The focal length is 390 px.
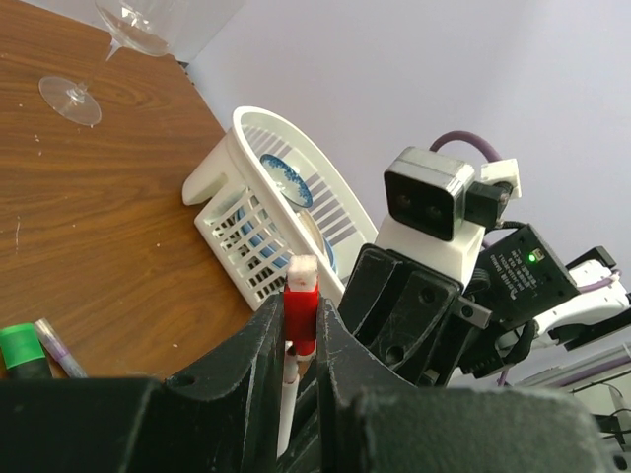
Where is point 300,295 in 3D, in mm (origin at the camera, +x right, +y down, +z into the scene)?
(-7, 19, 134)

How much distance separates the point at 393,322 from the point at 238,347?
4.53 inches

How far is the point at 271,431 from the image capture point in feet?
0.322

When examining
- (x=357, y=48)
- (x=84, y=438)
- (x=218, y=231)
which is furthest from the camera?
(x=357, y=48)

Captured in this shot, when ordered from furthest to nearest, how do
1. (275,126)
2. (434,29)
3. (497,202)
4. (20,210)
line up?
(434,29)
(275,126)
(20,210)
(497,202)

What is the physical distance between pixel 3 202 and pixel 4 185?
22mm

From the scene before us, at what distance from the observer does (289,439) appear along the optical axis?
16.7 cm

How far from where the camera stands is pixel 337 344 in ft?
0.309

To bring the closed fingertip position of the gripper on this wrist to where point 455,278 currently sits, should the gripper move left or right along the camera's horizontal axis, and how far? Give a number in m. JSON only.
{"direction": "right", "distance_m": 0.082}

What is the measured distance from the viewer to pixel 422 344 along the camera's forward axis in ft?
0.647

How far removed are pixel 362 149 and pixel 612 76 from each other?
45.8cm

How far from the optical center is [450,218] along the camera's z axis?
0.196m

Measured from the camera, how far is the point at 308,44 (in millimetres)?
826

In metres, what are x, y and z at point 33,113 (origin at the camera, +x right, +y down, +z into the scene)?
(-0.351, -0.153, 0.461)

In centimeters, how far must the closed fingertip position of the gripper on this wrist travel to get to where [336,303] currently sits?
36.2

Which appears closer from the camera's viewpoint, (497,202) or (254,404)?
(254,404)

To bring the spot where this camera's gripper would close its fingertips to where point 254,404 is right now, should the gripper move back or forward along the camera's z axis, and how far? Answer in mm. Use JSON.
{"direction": "back", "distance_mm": 75}

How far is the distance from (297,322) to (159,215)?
1.528 feet

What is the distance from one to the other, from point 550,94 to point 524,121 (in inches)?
2.43

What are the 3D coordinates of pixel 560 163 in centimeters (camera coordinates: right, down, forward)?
(44.5, -14.3, 70.9)

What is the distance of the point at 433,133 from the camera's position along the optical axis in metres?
0.776

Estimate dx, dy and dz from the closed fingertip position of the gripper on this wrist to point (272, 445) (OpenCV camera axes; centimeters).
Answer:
(-0.5, 3.0, -4.7)

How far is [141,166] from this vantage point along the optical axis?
1.858 feet

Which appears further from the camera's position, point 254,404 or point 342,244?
point 342,244

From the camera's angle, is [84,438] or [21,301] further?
[21,301]

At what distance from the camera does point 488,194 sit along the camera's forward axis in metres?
0.188

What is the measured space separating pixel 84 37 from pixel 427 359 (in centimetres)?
73.7
